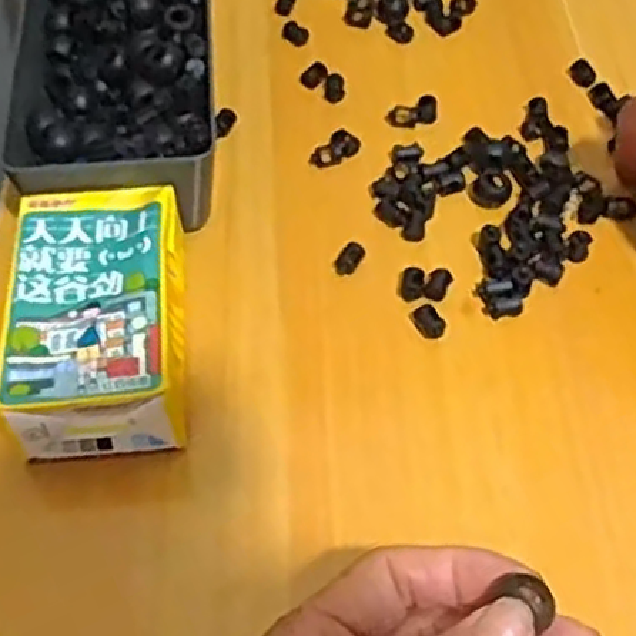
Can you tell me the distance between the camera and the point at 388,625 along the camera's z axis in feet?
0.892

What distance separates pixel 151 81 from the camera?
43.3 cm

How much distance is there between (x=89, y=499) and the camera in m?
0.352

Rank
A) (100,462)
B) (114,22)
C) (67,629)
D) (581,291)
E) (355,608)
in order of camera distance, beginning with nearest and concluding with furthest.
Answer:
(355,608), (67,629), (100,462), (581,291), (114,22)

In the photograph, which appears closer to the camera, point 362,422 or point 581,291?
point 362,422

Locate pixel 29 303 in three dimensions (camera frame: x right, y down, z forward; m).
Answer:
(-0.110, -0.006, 0.361)

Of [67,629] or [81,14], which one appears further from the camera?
[81,14]

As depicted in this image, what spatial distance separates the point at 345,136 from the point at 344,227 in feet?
0.186

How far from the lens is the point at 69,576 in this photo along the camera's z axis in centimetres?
33.0

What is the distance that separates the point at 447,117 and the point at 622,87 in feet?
0.309

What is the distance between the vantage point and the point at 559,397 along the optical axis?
0.380 m

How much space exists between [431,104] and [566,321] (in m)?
0.141

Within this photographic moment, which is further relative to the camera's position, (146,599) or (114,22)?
(114,22)

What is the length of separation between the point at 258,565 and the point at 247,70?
0.914 feet

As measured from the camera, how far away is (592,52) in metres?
0.511

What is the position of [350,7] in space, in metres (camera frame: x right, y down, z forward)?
(0.018, -0.175, 0.532)

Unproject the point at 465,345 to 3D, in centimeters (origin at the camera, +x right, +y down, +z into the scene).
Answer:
(6.2, 1.2, 39.5)

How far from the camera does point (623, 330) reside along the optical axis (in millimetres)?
402

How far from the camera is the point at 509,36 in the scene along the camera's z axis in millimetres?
521

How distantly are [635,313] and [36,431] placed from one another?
253mm

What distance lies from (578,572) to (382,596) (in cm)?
10.0

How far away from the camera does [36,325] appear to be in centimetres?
35.4

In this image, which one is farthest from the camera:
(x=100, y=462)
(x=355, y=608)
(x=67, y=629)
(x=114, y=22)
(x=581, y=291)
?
(x=114, y=22)
